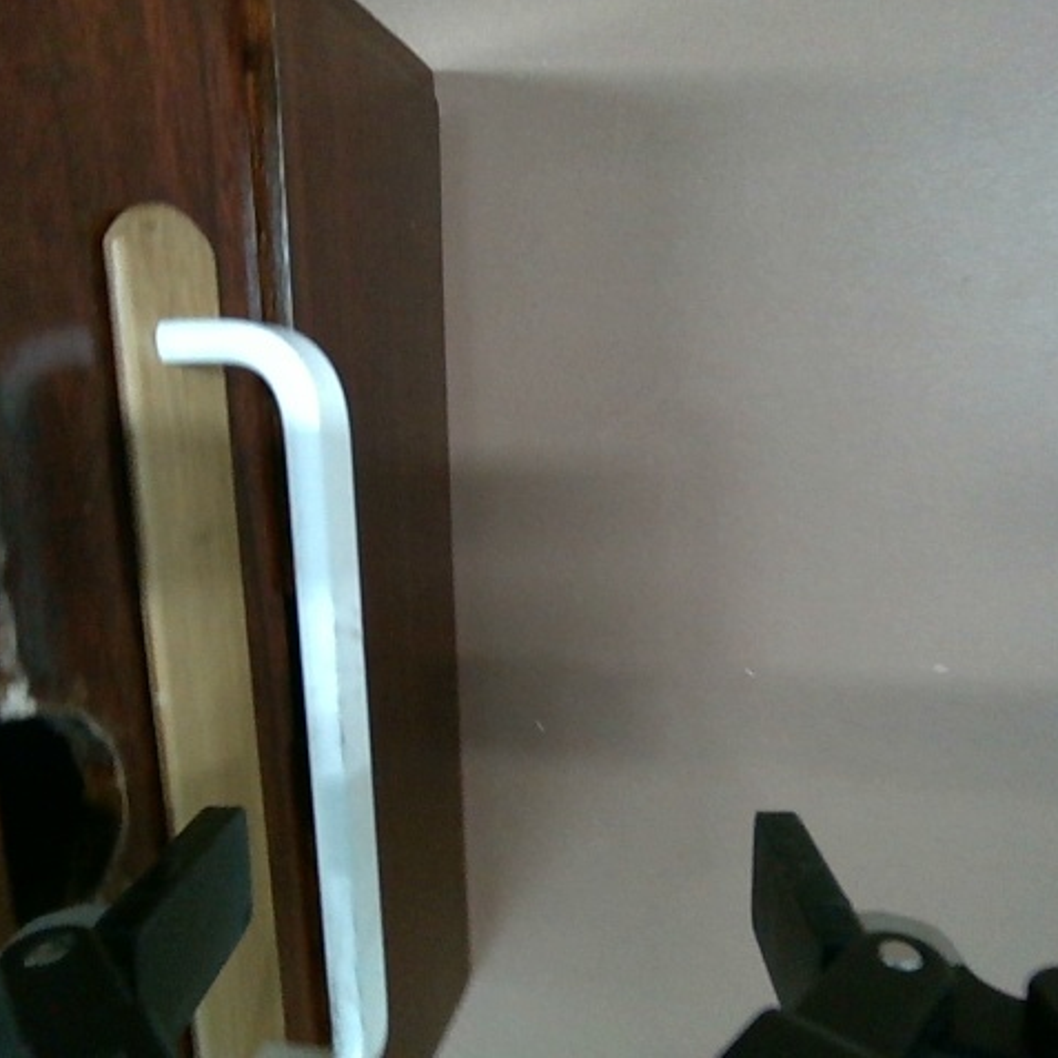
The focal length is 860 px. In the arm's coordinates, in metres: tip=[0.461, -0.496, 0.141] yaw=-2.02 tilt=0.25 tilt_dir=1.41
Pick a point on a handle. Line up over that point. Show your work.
Handle: pixel (329, 684)
Where the gripper would land: (622, 647)
Gap right in the picture ≈ -0.030 m
Gap up in the picture ≈ 0.035 m (measured parallel to the ground, though from here the point appears below the landing spot)
Picture right, in the arm's axes = (cos(yaw), sin(yaw)) = (cos(-2.02), sin(-2.02)) = (-0.434, -0.901)
Picture up, in the arm's axes = (-sin(yaw), cos(yaw)) = (0.901, -0.434)
Move = gap right * picture right + gap up * picture up = -0.030 * (-0.434, -0.901) + 0.035 * (0.901, -0.434) = (0.045, 0.012) m
New position = tip + move = (0.461, -0.496) + (0.045, 0.012) = (0.506, -0.484) m
Distance to move = sqrt(0.045^2 + 0.012^2) = 0.047 m
Lined up before moving (within 0.02 m)? 0.047 >= 0.02, so no
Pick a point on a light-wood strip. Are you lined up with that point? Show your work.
Light-wood strip: pixel (182, 637)
Where the gripper would land: (622, 647)
Gap right in the picture ≈ -0.057 m
Gap up in the picture ≈ 0.045 m
Picture right, in the arm's axes = (cos(yaw), sin(yaw)) = (cos(-2.02), sin(-2.02)) = (-0.434, -0.901)
Picture up, in the arm's axes = (-sin(yaw), cos(yaw)) = (0.901, -0.434)
Move = gap right * picture right + gap up * picture up = -0.057 * (-0.434, -0.901) + 0.045 * (0.901, -0.434) = (0.065, 0.032) m
New position = tip + move = (0.461, -0.496) + (0.065, 0.032) = (0.526, -0.464) m
Distance to move = sqrt(0.065^2 + 0.032^2) = 0.072 m
Lined up (within 0.02 m)? 0.072 >= 0.02, so no
